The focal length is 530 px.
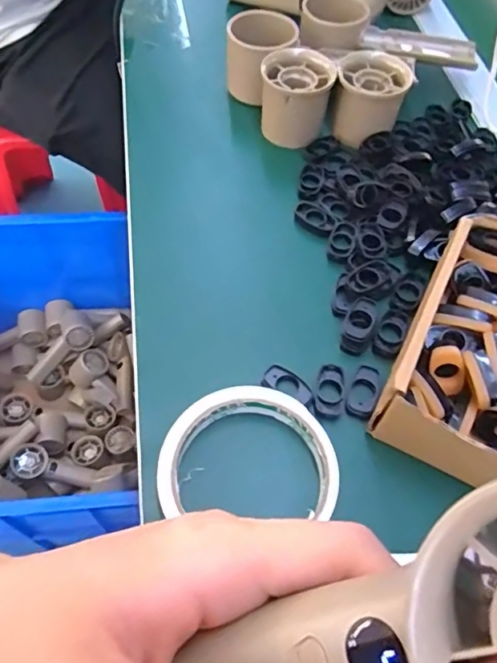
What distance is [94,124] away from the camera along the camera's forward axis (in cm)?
75.2

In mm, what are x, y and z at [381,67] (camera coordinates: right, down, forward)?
(104, -206, 411)

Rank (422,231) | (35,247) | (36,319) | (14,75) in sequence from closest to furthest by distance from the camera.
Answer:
1. (422,231)
2. (14,75)
3. (35,247)
4. (36,319)

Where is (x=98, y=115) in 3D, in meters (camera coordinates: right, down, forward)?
(-0.215, -0.310, 0.754)

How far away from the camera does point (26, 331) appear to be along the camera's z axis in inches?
39.43

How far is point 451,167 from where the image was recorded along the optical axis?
40.2 centimetres

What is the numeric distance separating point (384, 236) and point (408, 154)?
9.0cm

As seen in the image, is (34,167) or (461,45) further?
(34,167)

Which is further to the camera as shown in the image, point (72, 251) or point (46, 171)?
point (46, 171)

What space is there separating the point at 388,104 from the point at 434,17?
224mm

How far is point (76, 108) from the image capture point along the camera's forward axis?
74.8cm

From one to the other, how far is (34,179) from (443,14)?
41.88 inches

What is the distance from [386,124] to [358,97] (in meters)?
0.034

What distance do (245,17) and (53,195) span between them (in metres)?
1.042

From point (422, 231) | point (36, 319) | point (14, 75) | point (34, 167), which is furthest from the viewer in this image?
point (34, 167)

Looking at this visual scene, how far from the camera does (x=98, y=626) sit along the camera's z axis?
121mm

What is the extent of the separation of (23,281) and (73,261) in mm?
116

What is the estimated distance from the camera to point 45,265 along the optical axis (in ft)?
3.109

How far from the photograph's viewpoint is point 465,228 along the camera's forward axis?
31.7cm

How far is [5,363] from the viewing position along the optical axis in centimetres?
102.5

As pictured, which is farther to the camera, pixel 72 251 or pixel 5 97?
pixel 72 251

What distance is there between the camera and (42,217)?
854mm

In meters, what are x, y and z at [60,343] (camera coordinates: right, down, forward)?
(-0.341, 0.021, 0.954)
